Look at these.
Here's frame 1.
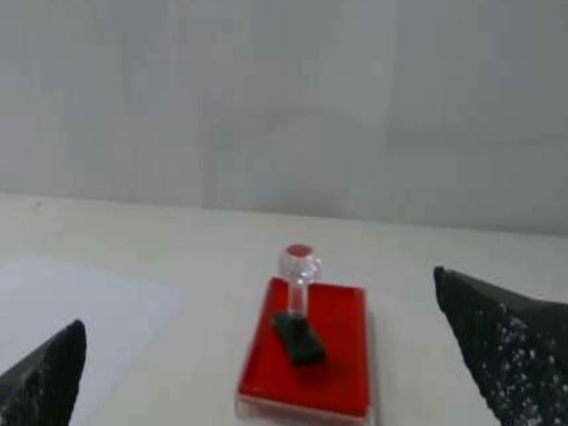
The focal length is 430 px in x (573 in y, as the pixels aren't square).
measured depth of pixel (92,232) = 0.506 metres
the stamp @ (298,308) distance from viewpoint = 0.319 metres
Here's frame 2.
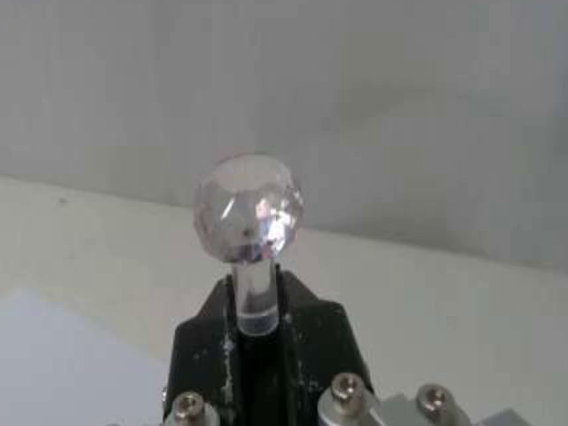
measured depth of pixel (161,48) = 0.421 metres
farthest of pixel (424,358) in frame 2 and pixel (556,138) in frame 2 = pixel (556,138) in frame 2
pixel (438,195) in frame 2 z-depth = 0.395 metres
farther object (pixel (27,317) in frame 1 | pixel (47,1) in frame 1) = pixel (47,1) in frame 1
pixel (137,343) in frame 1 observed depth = 0.343 metres
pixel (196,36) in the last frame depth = 0.409 metres
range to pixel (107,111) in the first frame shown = 0.568 metres
